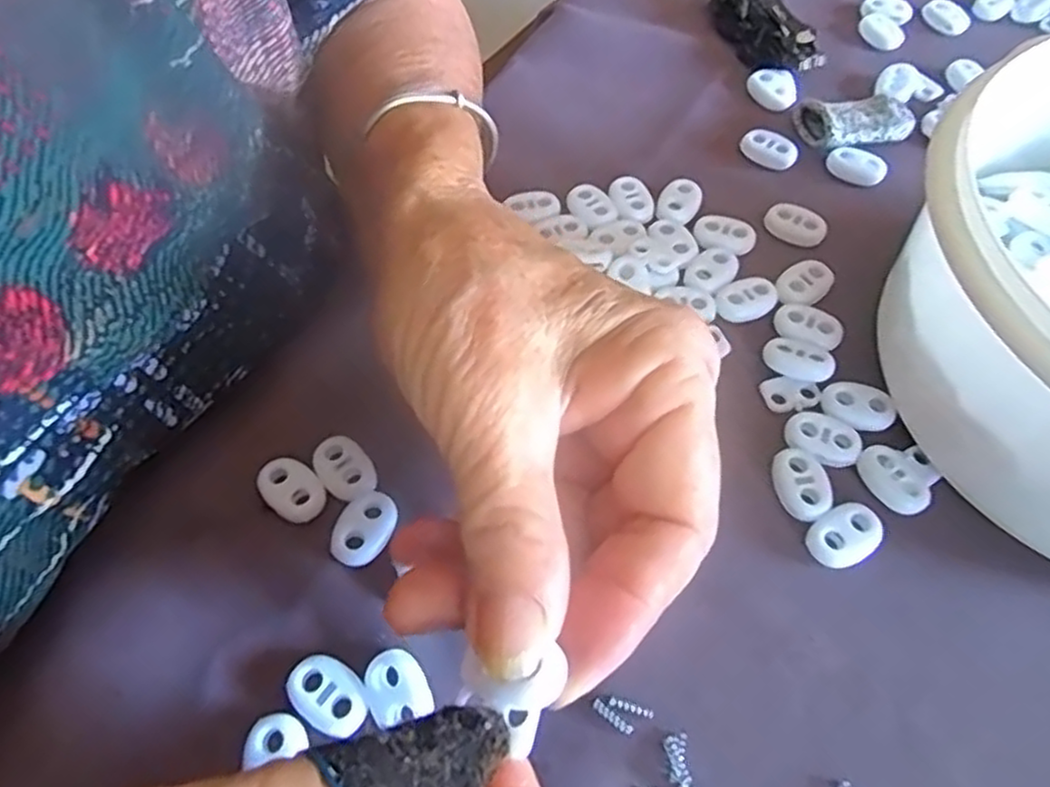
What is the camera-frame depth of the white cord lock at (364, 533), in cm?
20.6
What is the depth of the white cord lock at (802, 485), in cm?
21.1
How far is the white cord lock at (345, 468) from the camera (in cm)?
21.6
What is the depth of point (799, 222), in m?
0.264
